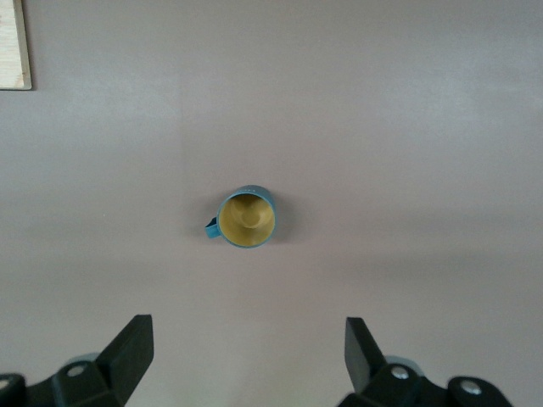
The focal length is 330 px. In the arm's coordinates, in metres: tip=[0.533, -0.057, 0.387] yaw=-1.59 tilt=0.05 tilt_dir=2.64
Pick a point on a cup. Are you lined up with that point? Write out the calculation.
Cup: at (247, 219)
Where the gripper would land: (270, 207)
Gap right in the image ≈ -0.040 m
Gap up in the image ≈ -0.029 m
Image right, in the arm's axes = (cos(yaw), sin(yaw)) = (cos(-1.59), sin(-1.59)) = (-0.019, -1.000)
Image up, in the arm's axes = (-sin(yaw), cos(yaw)) = (1.000, -0.019)
Move = gap right × image right + gap up × image up = -0.040 × (-0.019, -1.000) + (-0.029) × (1.000, -0.019) = (-0.028, 0.041) m
Target = tip + move = (0.533, -0.057) + (-0.028, 0.041) = (0.505, -0.016) m
Distance to move = √((-0.028)² + 0.041²) = 0.050 m
Lined up (within 0.02 m)? 0.050 ≥ 0.02, so no
